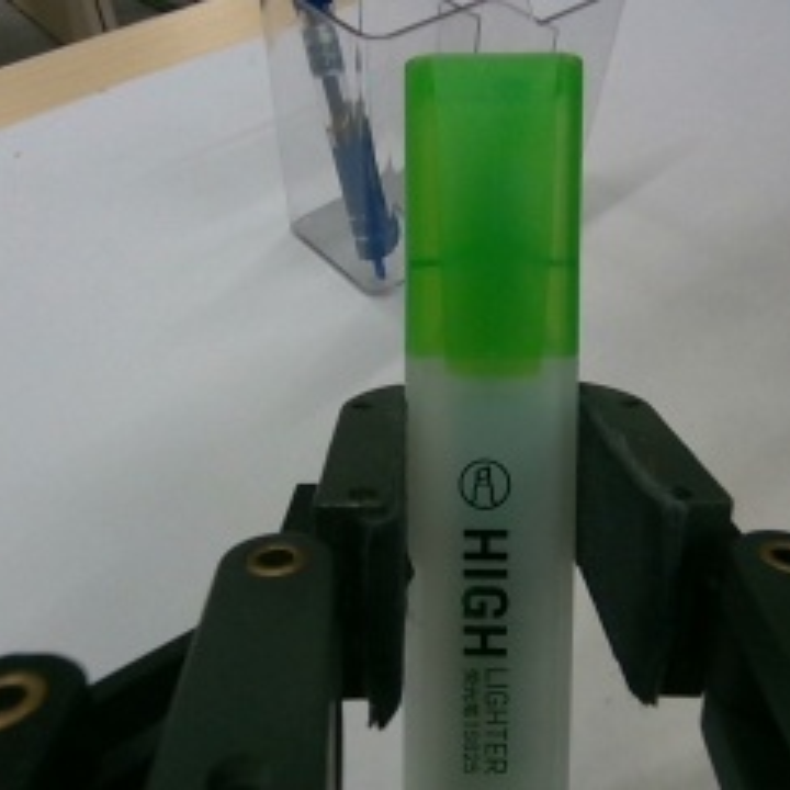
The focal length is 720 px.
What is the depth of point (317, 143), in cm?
24.8
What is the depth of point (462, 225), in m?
0.078
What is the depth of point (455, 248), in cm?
7.8
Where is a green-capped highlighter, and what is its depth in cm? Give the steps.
Pixel: (492, 413)
Edge pixels: (411, 420), (575, 421)
Span in pixels = √((575 − 411)² + (421 − 420)²) = 164 px
True span ≈ 1.9 cm
Distance from the camera = focal length × true span ÷ span in pixels = 720 × 1.9 ÷ 164 = 8.3 cm
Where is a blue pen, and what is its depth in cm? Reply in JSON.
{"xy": [347, 156], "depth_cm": 23.9}
